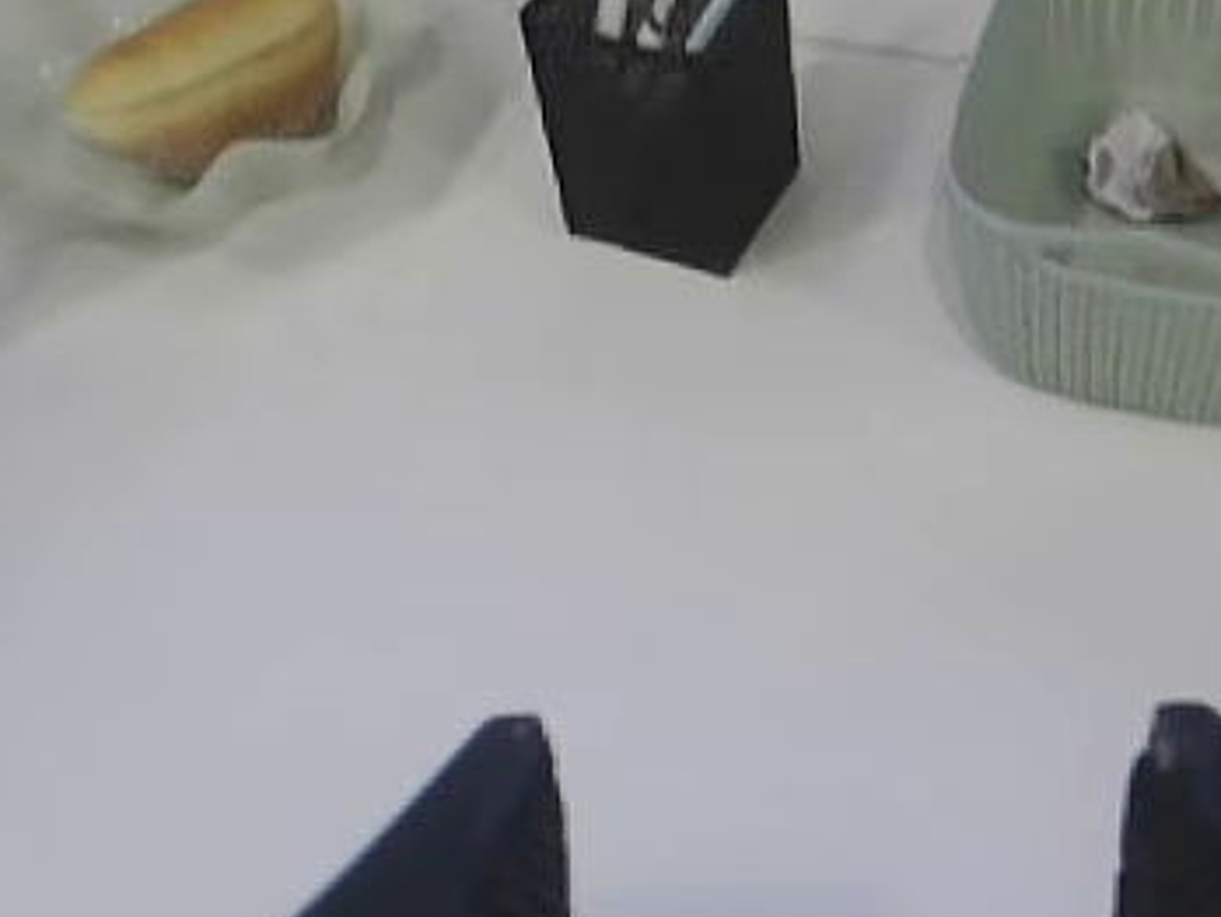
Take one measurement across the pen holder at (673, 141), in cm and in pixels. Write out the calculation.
Real size: about 9.6 cm
Edges: (543, 110), (794, 91)
Size in pixels = sqrt((794 - 543)^2 + (110 - 91)^2) = 252 px
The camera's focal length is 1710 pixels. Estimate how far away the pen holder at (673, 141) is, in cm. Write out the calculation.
Distance = focal length * real size / size in pixels = 1710 * 9.6 / 252 = 65.1 cm
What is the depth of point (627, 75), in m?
0.597
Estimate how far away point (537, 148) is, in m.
0.711
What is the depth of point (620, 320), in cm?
64.6
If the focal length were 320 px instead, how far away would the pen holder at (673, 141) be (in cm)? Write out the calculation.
Distance = focal length * real size / size in pixels = 320 * 9.6 / 252 = 12.2 cm
